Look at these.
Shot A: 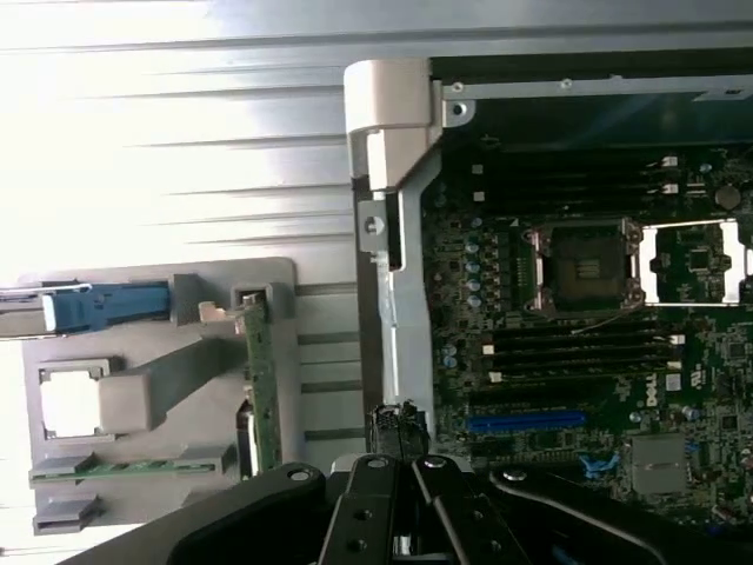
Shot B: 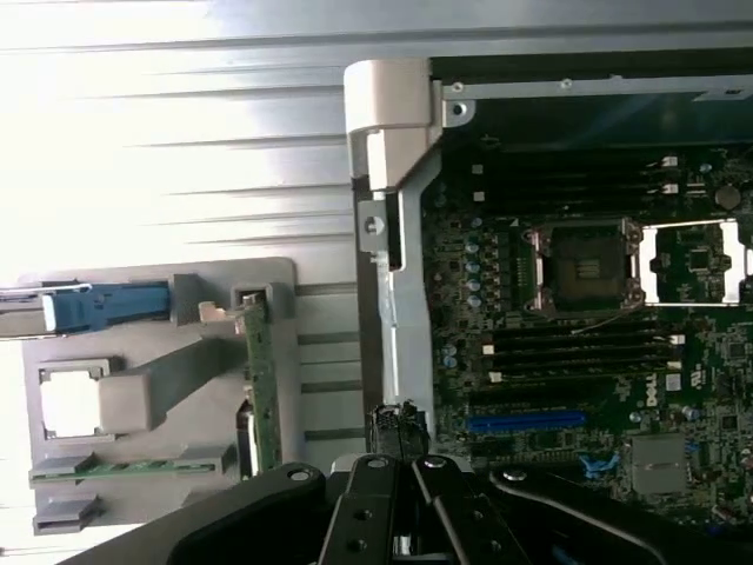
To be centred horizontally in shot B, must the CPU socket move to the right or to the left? left
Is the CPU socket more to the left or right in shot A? right
